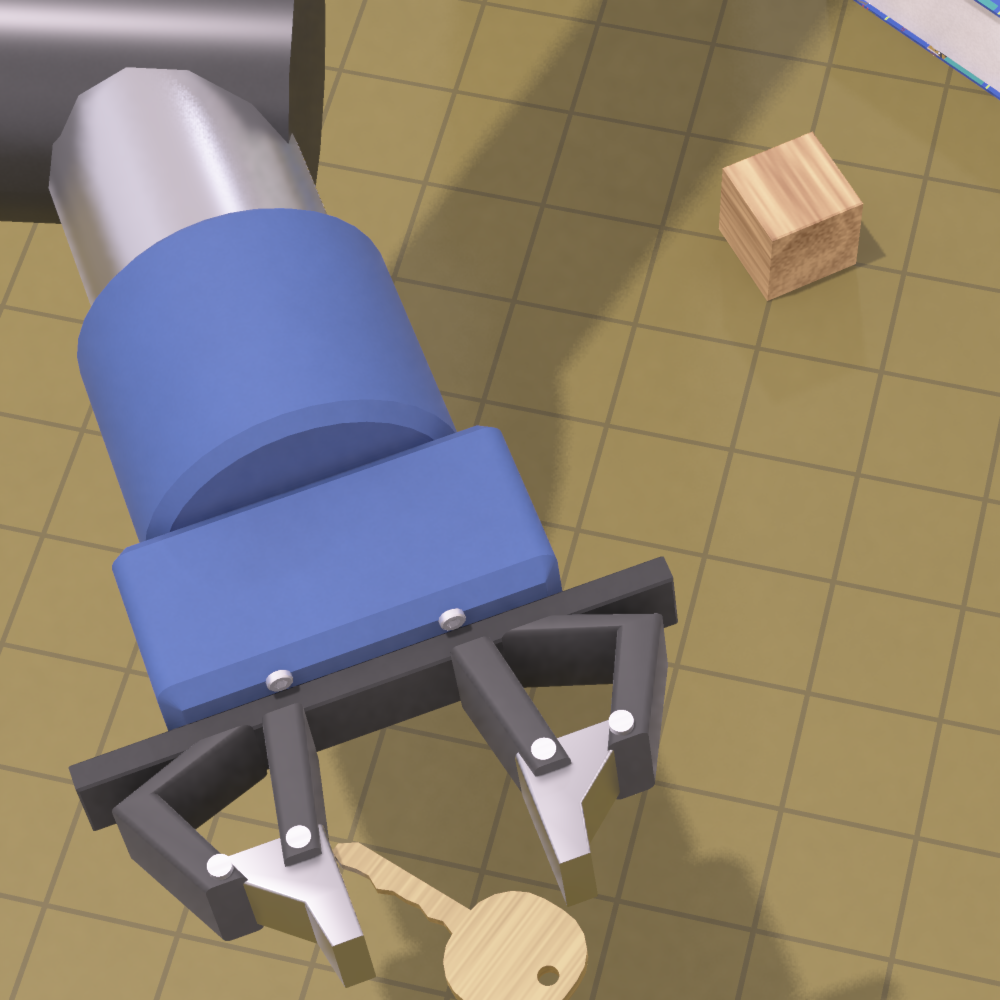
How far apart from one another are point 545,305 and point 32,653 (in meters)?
0.167

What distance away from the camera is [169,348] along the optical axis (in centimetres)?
65.1

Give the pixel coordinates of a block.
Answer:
[790,215]

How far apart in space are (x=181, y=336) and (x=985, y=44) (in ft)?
1.158

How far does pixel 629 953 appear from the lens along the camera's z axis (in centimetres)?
80.1

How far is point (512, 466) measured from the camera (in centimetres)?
64.5

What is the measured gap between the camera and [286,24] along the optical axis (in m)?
0.695

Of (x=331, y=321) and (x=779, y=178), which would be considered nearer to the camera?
(x=331, y=321)

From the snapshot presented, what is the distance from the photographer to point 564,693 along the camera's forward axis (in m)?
0.839

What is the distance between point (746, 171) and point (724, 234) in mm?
26

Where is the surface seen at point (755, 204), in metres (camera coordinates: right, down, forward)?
(0.067, -0.077, 0.887)

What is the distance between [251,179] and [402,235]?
0.238m

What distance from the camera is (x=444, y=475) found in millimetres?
643

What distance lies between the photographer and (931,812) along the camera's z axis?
2.691 feet

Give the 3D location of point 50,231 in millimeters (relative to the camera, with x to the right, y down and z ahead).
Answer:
(-122, -73, 920)

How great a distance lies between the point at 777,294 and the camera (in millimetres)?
903

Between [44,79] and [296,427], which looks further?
[44,79]

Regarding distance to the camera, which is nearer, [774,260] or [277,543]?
[277,543]
